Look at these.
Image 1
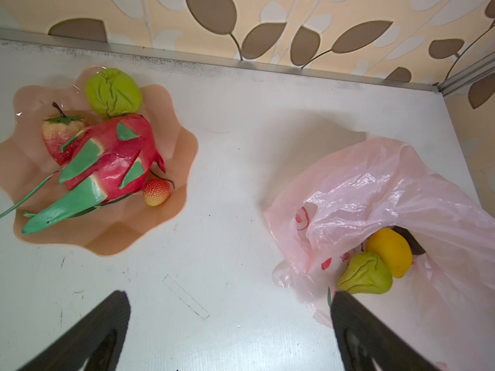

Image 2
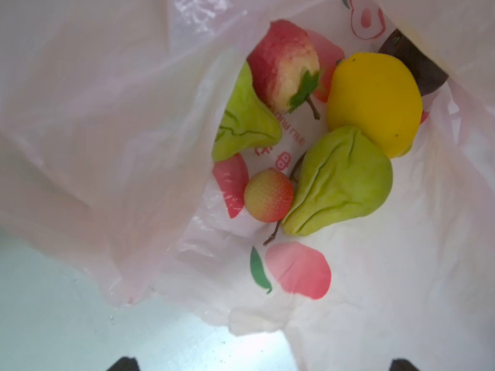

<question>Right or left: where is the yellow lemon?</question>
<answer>right</answer>
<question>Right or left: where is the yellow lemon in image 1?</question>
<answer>right</answer>
